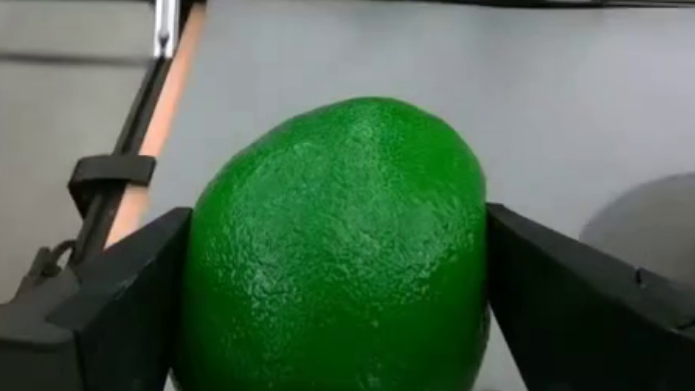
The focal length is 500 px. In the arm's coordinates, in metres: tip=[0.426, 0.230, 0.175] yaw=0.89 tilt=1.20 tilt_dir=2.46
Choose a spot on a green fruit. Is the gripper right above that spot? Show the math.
Green fruit: pixel (335, 267)
Where the gripper would land: (331, 223)
Gap right in the image: about -0.002 m
Gap up in the image: about -0.025 m
Image right, in the arm's axes = (cos(yaw), sin(yaw)) = (cos(0.89), sin(0.89)) = (0.629, 0.777)
Image up, in the arm's axes = (-sin(yaw), cos(yaw)) = (-0.777, 0.629)
Move = gap right * image right + gap up * image up = -0.002 * (0.629, 0.777) + (-0.025) * (-0.777, 0.629) = (0.018, -0.017) m
Goal = tip + move = (0.426, 0.230) + (0.018, -0.017) = (0.444, 0.213) m
Length of the move = sqrt(0.018^2 + (-0.017)^2) = 0.025 m
Lined up (within 0.02 m)? 0.025 >= 0.02, so no
